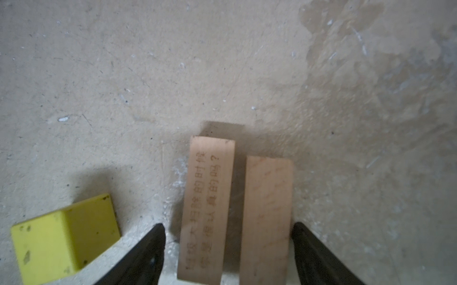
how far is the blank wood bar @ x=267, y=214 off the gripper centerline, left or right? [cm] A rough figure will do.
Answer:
2 centimeters to the right
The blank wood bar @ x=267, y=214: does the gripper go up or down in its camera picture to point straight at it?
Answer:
up
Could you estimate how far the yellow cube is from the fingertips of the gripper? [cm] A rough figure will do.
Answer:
8 centimeters
